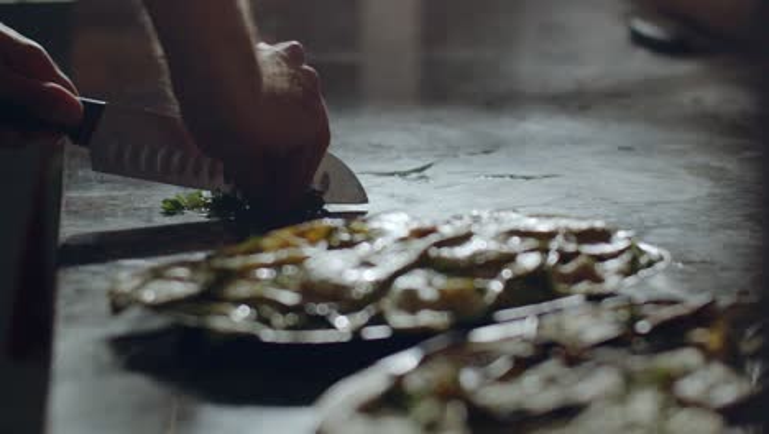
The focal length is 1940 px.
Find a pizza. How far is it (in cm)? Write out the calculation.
Position in the image: (391, 275)
Edges: (110, 295), (663, 250)
Span in the image = √((663 - 110)² + (295 - 250)²) = 555 px
Actual span ≈ 29.0 cm
Depth = focal length · actual span / span in the image = 1940 · 29.0 / 555 = 101.4 cm
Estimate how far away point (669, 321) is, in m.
0.950
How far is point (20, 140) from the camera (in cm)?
129.4
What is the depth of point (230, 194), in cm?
126.9
